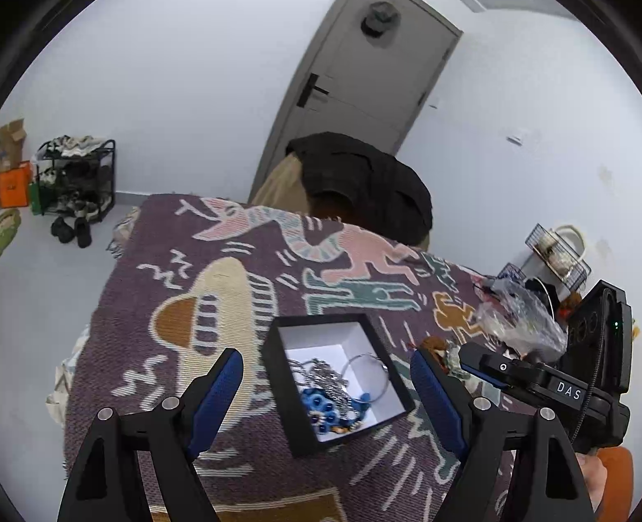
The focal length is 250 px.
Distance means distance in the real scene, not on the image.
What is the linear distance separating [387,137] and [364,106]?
297 millimetres

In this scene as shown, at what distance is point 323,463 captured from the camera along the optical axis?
0.170 meters

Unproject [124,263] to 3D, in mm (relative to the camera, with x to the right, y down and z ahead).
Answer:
(-236, -3, 239)

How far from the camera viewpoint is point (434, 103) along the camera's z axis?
1.363m

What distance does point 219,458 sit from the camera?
5.57 inches

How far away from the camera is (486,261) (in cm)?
98.0

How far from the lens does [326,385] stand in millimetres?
232

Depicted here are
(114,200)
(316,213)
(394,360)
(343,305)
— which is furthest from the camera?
(114,200)

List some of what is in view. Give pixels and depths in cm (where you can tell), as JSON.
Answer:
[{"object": "thin hoop", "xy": [364, 376]}, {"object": "clear plastic bag", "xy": [517, 313]}, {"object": "dark jacket", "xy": [364, 180], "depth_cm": 66.0}, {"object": "silver chain", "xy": [323, 374]}, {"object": "cloth", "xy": [166, 259], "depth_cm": 27.9}, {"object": "black jewelry box", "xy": [278, 379], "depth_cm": 19.6}]

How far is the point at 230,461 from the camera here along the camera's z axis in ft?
0.471

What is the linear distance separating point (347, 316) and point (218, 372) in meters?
0.182

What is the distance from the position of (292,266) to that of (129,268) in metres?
0.231

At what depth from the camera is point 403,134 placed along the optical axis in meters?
1.618

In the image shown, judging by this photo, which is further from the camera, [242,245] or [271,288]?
[242,245]

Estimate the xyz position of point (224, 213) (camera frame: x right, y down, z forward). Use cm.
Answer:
(-15.7, -8.0, 39.1)

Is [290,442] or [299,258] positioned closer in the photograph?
[290,442]

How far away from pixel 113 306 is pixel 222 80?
148.0 cm

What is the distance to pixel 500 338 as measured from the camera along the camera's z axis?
41.5 centimetres
